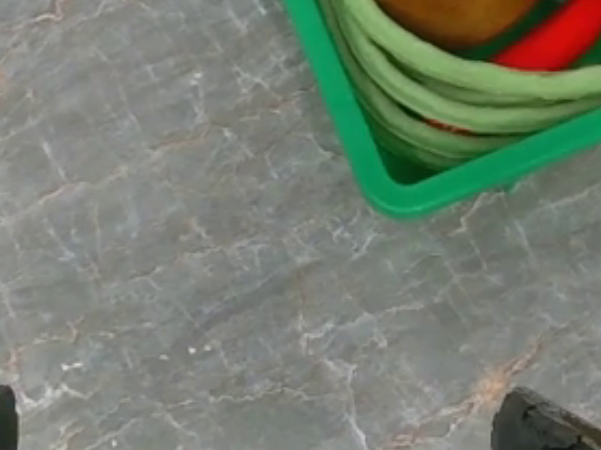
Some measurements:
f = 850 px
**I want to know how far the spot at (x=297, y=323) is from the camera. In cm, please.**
38.6 centimetres

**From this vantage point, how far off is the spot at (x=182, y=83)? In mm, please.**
418 millimetres

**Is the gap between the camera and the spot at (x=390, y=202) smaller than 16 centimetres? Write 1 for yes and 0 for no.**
0

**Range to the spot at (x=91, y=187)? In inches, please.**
16.1 inches

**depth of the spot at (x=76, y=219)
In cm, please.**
40.5 centimetres

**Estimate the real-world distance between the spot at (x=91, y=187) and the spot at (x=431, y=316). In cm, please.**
17.2 centimetres

